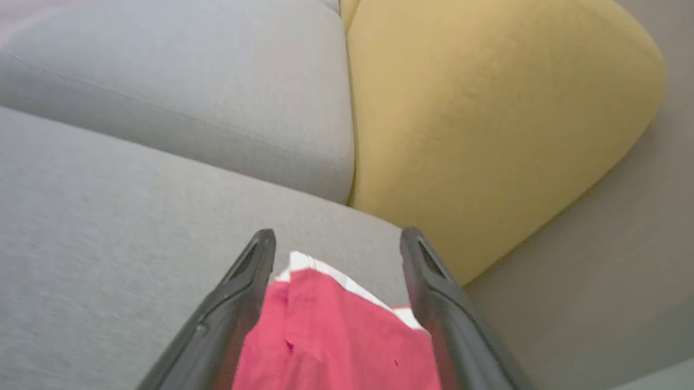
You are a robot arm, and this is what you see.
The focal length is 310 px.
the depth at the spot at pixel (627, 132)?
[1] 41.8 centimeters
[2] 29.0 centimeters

[1] 41.8 centimeters

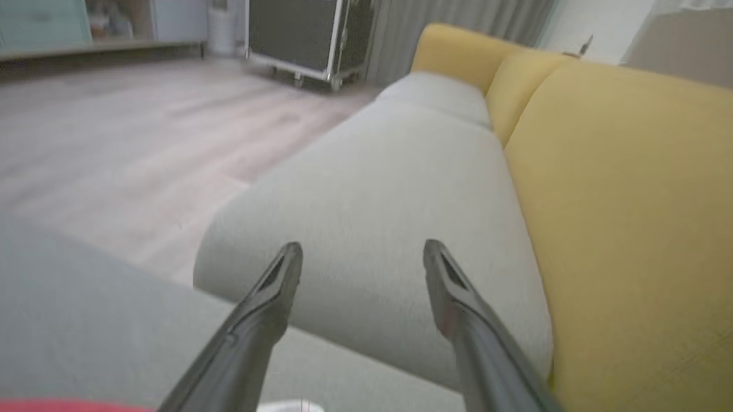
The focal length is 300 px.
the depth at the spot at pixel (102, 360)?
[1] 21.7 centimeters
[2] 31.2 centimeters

[1] 21.7 centimeters

